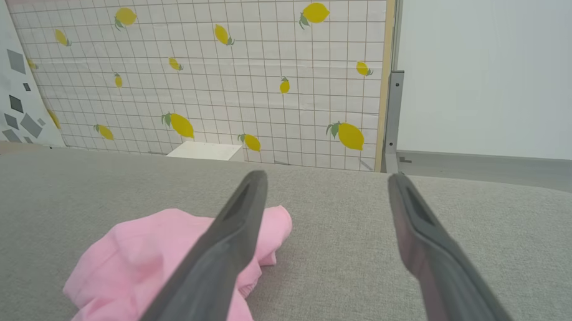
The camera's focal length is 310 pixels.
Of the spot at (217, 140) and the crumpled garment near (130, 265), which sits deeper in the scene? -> The spot at (217, 140)
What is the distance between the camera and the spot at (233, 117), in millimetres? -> 1029 millimetres
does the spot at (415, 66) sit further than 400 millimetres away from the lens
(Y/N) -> Y
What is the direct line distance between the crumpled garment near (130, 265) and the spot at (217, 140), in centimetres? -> 87.2 centimetres
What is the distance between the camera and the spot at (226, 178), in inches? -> 18.2 inches
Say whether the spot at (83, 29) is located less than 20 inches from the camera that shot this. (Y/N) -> N
